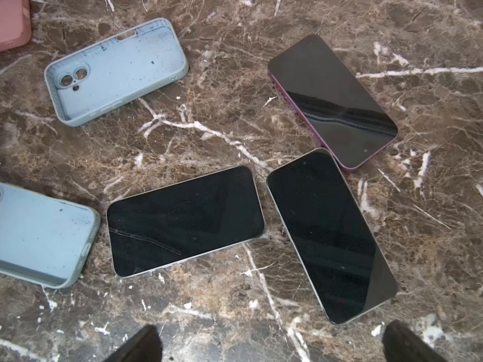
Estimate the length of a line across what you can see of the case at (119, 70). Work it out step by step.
Actual span ≈ 15.2 cm
Opposite edges: (52, 99), (180, 44)
Span in pixels = √((180 − 52)² + (99 − 44)²) = 139 px
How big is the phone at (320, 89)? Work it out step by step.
Actual span ≈ 14.5 cm
Opposite edges: (287, 49), (375, 154)
Span in pixels = √((375 − 287)² + (154 − 49)²) = 137 px
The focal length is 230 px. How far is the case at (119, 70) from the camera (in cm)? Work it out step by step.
Depth = focal length × actual span ÷ span in pixels = 230 × 15.2 ÷ 139 = 25.2 cm
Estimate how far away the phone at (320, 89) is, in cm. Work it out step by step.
Depth = focal length × actual span ÷ span in pixels = 230 × 14.5 ÷ 137 = 24.3 cm
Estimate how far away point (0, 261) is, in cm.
22.8
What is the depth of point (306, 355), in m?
0.205
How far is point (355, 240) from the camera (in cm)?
21.4
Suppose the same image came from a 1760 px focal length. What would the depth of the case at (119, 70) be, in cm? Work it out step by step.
Depth = focal length × actual span ÷ span in pixels = 1760 × 15.2 ÷ 139 = 192.5 cm
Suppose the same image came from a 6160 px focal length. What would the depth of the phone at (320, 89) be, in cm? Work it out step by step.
Depth = focal length × actual span ÷ span in pixels = 6160 × 14.5 ÷ 137 = 652.0 cm
